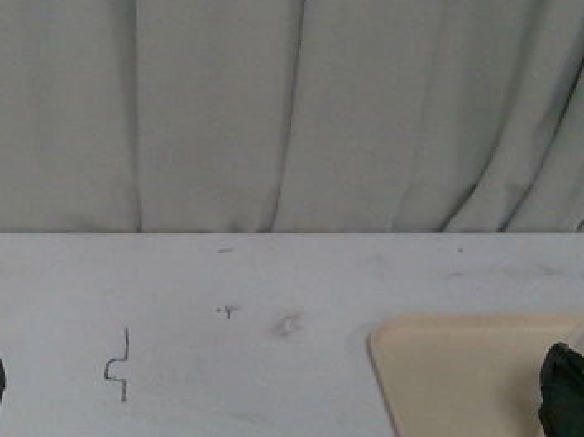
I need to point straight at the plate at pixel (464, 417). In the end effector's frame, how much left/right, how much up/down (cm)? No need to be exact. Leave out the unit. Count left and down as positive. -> (-16, 26)
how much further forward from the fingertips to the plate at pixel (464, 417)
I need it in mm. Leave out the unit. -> 221
